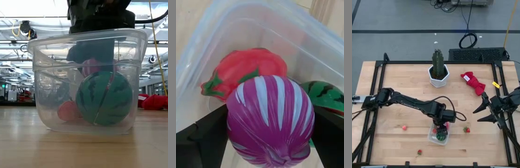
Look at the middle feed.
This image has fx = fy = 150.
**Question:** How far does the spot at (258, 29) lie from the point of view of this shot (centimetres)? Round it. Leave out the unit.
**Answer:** 16

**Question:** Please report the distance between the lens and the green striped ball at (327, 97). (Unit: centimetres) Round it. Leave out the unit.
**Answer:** 12

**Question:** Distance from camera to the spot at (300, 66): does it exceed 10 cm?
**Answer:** yes

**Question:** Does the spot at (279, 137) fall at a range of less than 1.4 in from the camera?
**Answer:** no

